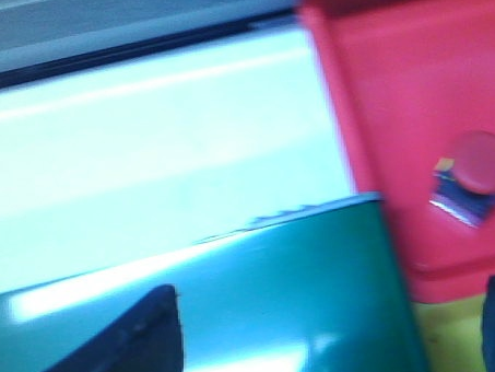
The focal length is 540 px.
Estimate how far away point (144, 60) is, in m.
0.43
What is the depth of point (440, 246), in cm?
37.0
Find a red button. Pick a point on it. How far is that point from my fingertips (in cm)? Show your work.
Where the fingertips would meet: at (342, 322), depth ≈ 11.7 cm
Red button: at (483, 159), depth ≈ 30.9 cm
Forward = object depth - fingertip depth = 30.9 - 11.7 = 19.2 cm
Right of the fingertips ≈ 8.6 cm
Down from the fingertips ≈ -4.1 cm
Distance = √(forward² + right² + down²) = √(19.2² + 8.6² + (-4.1)²) = 21.4 cm
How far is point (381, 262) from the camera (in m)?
0.30
